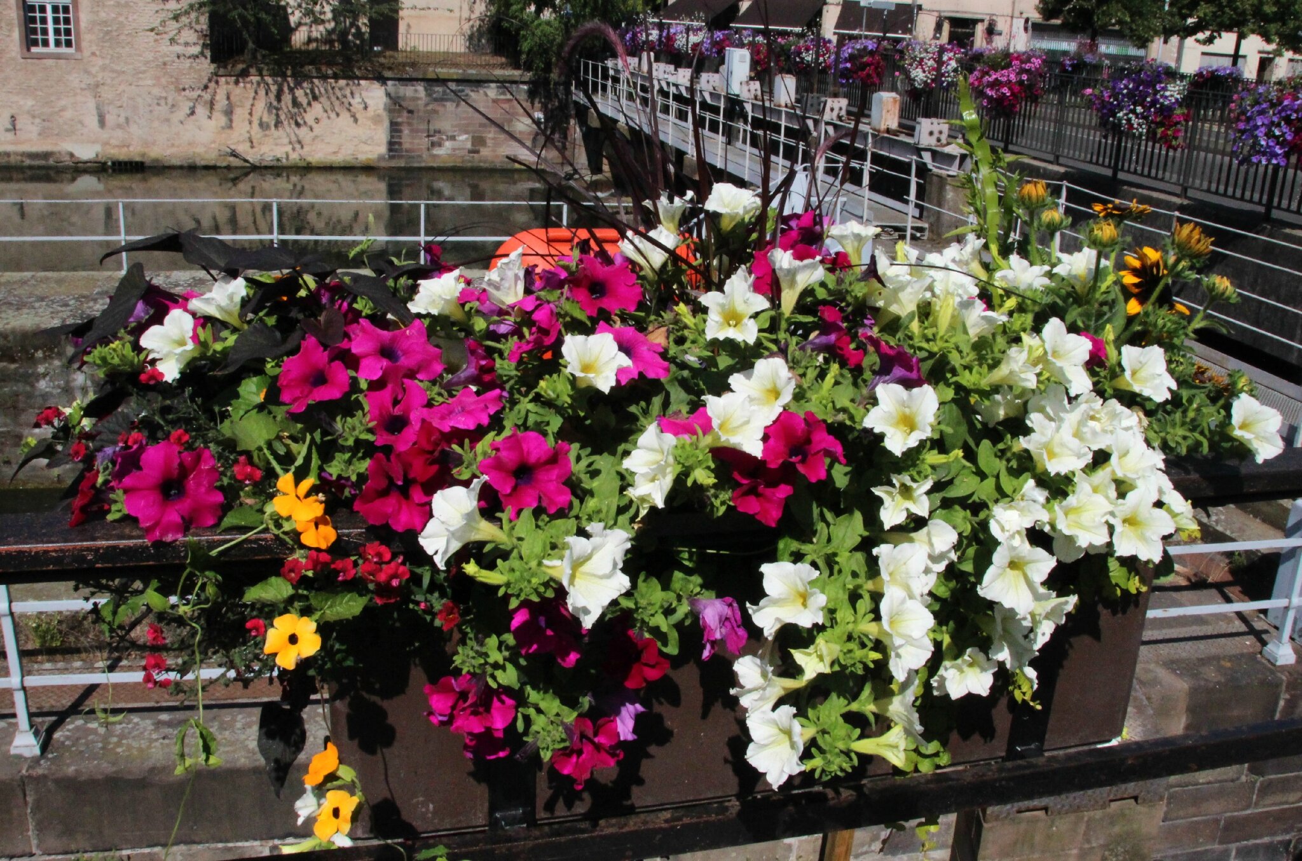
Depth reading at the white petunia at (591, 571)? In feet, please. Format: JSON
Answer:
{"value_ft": 3.9}
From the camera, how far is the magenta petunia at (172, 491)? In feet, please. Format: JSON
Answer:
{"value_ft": 4.1}
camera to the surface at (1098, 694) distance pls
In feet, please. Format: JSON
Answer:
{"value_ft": 4.8}
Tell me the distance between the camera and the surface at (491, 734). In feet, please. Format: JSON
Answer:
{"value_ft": 4.3}
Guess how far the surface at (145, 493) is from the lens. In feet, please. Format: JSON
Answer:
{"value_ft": 4.1}
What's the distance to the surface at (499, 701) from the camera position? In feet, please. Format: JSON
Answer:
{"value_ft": 4.2}
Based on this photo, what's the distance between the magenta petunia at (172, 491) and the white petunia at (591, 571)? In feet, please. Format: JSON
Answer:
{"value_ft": 1.1}
